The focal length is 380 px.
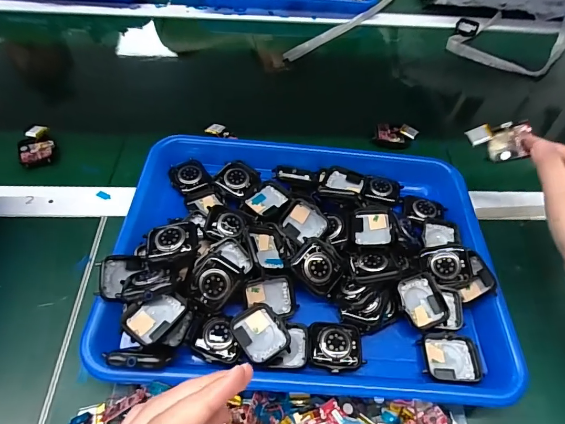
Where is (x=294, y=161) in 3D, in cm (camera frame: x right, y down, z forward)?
(1.3, -5.8, 42.9)

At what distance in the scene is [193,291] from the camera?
29.4 cm

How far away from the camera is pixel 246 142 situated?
432 mm

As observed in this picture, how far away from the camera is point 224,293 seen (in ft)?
0.968

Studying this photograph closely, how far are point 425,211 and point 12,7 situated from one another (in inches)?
29.78

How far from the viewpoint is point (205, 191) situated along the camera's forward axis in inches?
15.02

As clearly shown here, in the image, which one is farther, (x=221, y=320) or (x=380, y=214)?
(x=380, y=214)

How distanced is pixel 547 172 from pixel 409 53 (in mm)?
566

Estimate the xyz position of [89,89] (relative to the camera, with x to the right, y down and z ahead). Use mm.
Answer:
(-699, -442, 1360)

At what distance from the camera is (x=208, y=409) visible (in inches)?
6.44

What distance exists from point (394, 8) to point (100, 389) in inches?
31.05

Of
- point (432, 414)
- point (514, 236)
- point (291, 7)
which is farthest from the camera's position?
point (291, 7)

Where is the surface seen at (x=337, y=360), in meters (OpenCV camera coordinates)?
(0.042, 0.113, 0.285)

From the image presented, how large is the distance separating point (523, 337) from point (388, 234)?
15.4cm

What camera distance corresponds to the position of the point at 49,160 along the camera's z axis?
0.423m

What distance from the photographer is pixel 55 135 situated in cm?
43.9

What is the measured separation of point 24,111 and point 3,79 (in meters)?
0.106

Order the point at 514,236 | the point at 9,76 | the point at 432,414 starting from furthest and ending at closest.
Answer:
the point at 9,76
the point at 514,236
the point at 432,414

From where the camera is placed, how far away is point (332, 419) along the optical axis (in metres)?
0.255

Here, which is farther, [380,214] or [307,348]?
[380,214]

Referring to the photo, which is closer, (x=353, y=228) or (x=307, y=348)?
(x=307, y=348)

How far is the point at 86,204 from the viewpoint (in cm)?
38.5

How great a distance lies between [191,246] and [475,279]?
0.244 metres
